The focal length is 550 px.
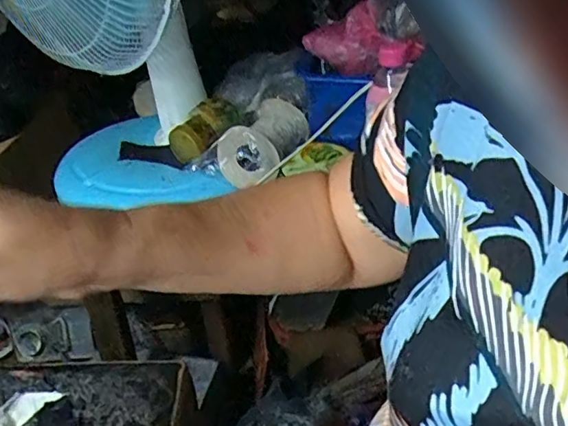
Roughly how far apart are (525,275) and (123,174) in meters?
0.60

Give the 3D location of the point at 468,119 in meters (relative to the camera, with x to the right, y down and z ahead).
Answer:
(0.081, -0.041, 0.240)

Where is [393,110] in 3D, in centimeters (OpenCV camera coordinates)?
(6.2, -5.8, 30.9)

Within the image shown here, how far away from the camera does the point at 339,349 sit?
1.01m

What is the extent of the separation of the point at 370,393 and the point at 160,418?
636 mm

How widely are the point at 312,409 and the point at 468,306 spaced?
2.453ft

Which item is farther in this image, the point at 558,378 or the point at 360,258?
the point at 360,258

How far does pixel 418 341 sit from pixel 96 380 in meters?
0.25

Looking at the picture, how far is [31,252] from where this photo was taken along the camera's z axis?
250 millimetres

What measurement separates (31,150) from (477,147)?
0.89 meters

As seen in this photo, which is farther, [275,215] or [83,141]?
[83,141]

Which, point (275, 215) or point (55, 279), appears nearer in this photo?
point (55, 279)

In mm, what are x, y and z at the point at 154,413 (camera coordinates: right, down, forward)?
(-87, 135, 370)

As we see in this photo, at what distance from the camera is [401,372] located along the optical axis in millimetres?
270

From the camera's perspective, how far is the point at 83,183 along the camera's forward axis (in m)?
0.71

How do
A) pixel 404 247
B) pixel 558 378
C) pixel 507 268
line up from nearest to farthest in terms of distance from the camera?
1. pixel 558 378
2. pixel 507 268
3. pixel 404 247

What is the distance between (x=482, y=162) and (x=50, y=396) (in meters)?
0.33

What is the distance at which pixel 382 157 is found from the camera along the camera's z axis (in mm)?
315

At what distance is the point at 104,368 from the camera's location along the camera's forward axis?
405 mm

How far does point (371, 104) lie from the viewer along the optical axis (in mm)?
622

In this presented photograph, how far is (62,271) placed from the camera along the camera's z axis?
0.26 meters

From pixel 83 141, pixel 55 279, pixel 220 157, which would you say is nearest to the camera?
pixel 55 279

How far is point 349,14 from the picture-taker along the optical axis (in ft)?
2.28
